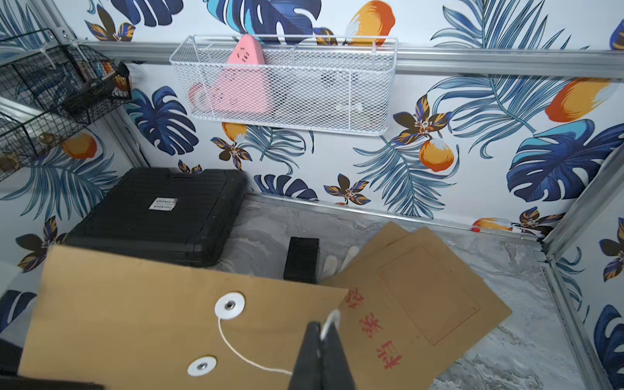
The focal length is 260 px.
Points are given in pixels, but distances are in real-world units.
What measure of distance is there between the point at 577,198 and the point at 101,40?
1133 millimetres

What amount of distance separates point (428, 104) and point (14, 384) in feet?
2.042

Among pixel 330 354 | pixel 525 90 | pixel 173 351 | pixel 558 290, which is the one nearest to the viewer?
pixel 330 354

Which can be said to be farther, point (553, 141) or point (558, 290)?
point (558, 290)

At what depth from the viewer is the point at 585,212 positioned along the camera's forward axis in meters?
0.508

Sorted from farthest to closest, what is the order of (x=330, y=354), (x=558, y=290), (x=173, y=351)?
(x=558, y=290) > (x=173, y=351) > (x=330, y=354)

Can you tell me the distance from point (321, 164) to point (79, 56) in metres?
0.635

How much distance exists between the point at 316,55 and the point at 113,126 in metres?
0.669

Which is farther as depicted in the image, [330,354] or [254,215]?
[254,215]

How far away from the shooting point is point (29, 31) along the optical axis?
1.929 ft

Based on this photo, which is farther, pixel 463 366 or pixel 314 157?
pixel 314 157

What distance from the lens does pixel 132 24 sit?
0.586 meters

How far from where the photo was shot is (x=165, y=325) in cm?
21.8

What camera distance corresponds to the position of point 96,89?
2.035 ft

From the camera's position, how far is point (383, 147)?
2.017 feet

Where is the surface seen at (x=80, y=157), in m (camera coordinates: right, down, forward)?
(-0.627, -0.095, 0.730)

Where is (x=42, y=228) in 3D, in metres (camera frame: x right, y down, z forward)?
(-0.665, 0.077, 0.673)

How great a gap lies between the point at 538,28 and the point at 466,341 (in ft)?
1.714

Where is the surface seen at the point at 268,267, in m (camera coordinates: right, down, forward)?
(-0.105, 0.162, 0.639)

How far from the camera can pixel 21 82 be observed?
0.572m

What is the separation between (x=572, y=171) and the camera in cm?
52.6

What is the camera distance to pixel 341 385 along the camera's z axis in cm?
6.6

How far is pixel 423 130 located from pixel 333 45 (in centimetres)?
25.3
